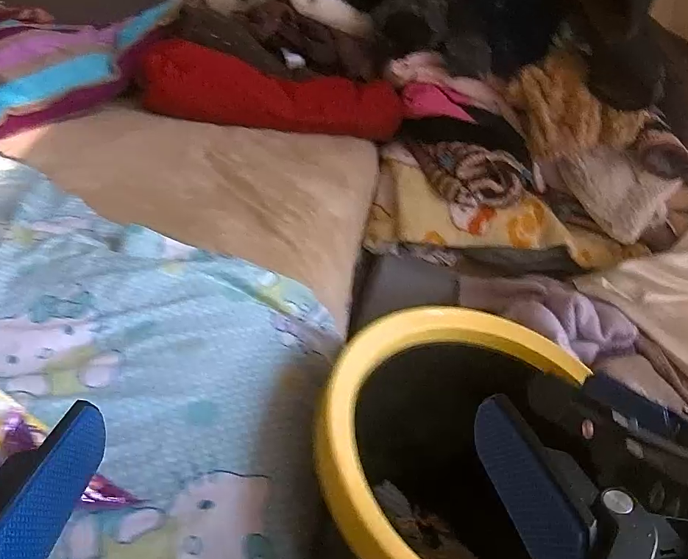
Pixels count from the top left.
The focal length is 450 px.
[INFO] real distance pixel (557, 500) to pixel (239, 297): 30.3 centimetres
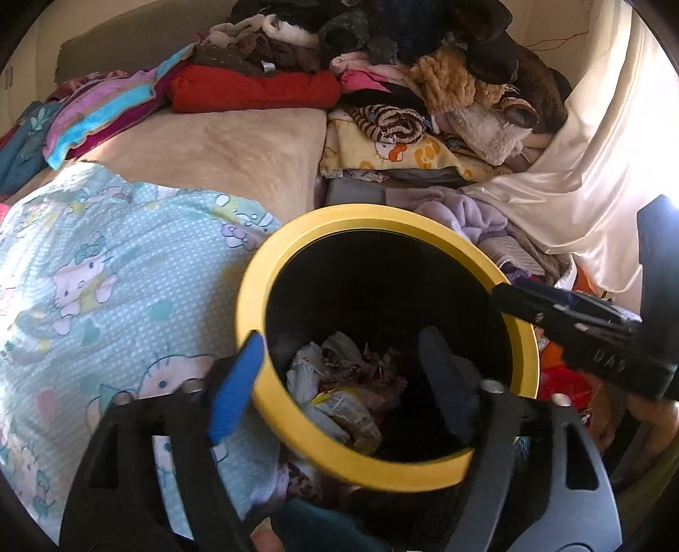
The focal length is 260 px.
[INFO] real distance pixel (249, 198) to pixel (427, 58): 64.2 centimetres
